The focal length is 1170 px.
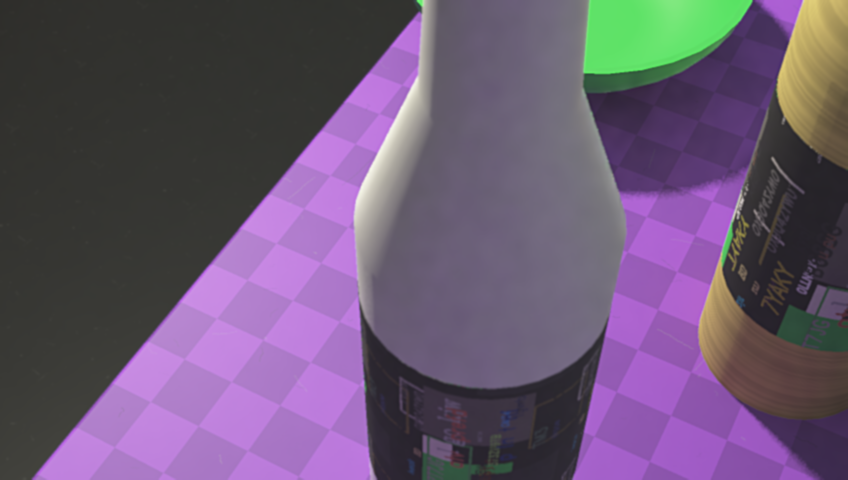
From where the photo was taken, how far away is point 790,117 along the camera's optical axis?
1.010 ft

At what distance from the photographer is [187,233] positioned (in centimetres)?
165.8

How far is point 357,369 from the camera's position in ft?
1.298

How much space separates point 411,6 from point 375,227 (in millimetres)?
1775

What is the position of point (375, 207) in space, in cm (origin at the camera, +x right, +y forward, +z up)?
(-1.0, 24.4, 0.7)

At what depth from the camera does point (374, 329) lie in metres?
0.264

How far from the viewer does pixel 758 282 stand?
34.9cm

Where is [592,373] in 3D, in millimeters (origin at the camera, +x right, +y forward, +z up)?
(40, 279, -32)

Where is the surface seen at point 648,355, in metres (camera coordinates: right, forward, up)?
(0.077, 0.400, -0.040)

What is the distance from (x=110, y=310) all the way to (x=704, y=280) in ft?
4.158

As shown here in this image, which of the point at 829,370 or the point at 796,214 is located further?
the point at 829,370

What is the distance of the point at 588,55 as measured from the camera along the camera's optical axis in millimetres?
490

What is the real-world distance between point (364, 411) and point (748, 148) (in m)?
0.191

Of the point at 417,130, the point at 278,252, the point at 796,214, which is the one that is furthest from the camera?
the point at 278,252

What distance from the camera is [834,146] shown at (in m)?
0.297

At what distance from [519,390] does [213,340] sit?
17.2 cm

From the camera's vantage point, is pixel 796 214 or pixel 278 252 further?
pixel 278 252

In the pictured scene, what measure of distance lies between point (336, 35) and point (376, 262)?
172.2cm

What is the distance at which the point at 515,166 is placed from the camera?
0.220 metres

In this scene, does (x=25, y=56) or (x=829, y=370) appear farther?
(x=25, y=56)

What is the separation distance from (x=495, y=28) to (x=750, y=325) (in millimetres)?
198

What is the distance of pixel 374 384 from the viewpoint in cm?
28.4

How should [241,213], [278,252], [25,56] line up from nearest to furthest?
[278,252] < [241,213] < [25,56]
